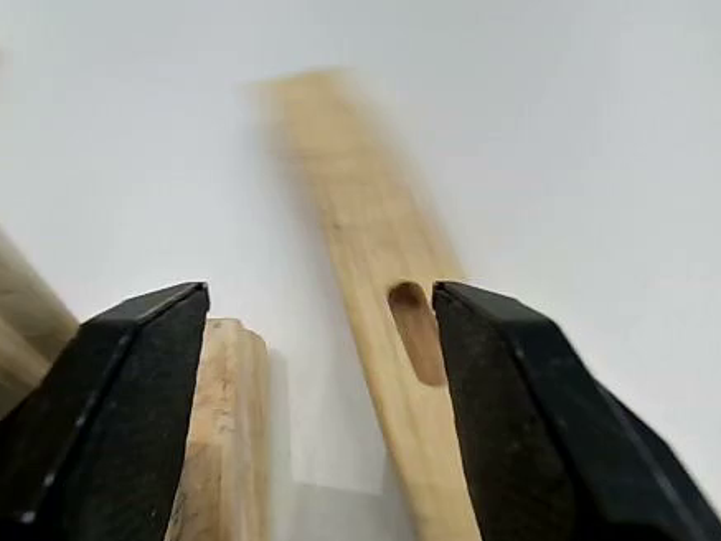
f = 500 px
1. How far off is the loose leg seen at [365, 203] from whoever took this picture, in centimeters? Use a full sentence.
Seen from the camera, the loose leg seen at [365, 203] lies at a depth of 15.2 cm.
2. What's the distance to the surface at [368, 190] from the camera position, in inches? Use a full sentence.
Looking through the camera, the surface at [368, 190] is about 6.1 in away.
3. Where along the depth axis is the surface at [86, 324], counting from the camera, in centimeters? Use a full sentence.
The surface at [86, 324] appears at a camera distance of 6.9 cm.
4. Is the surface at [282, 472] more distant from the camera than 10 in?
no
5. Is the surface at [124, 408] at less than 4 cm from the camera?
no
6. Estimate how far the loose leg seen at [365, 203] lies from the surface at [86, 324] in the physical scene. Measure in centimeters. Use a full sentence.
The Euclidean distance from the surface at [86, 324] to the loose leg seen at [365, 203] measures 9.6 cm.
